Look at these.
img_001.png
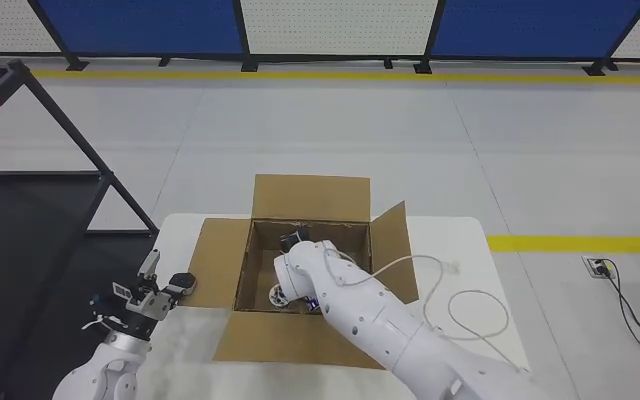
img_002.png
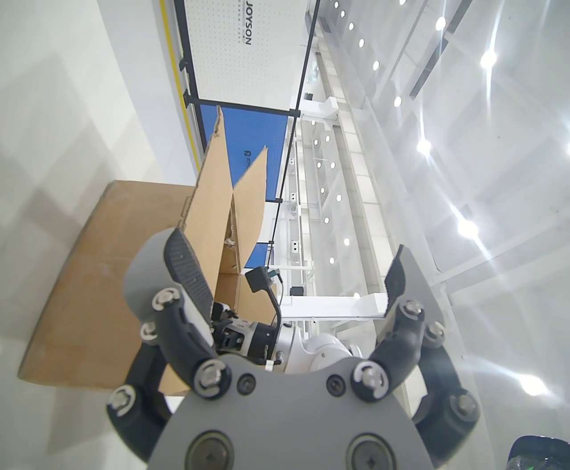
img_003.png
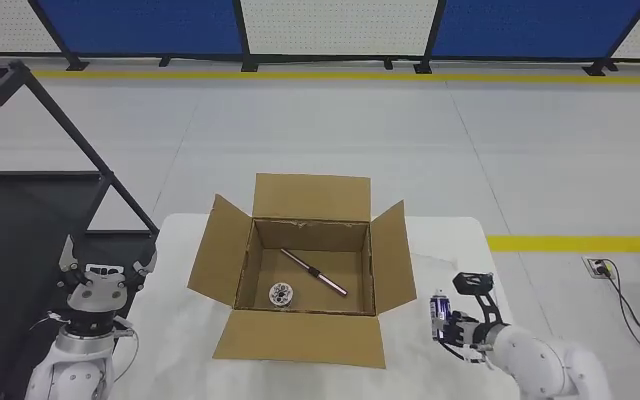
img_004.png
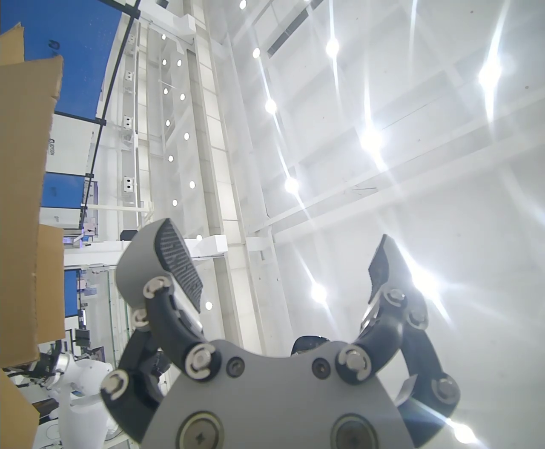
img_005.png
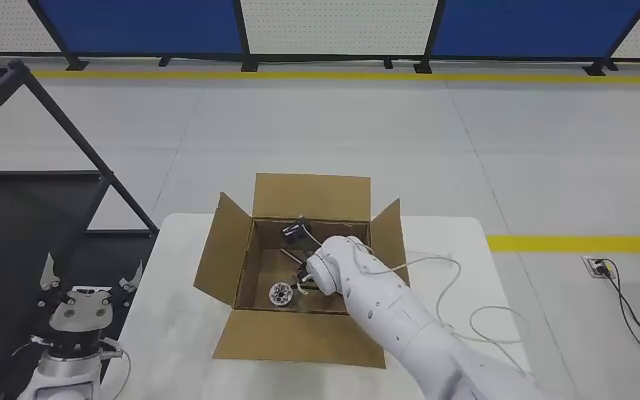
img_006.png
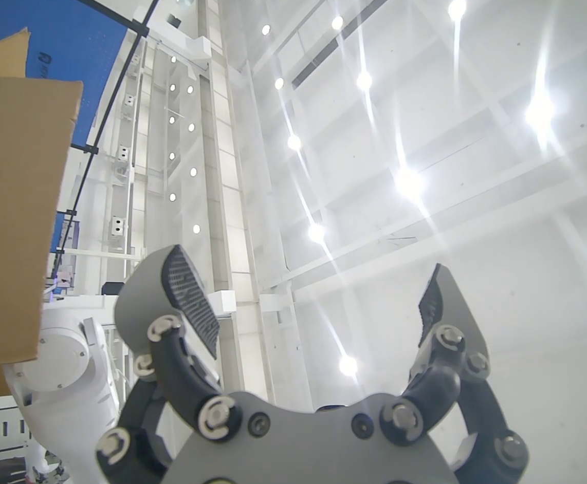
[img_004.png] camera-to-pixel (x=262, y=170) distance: 5.3 m
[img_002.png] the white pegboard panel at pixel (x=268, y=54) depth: 1.8 m
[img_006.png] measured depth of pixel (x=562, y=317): 2.7 m
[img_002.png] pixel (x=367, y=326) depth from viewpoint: 5.4 m
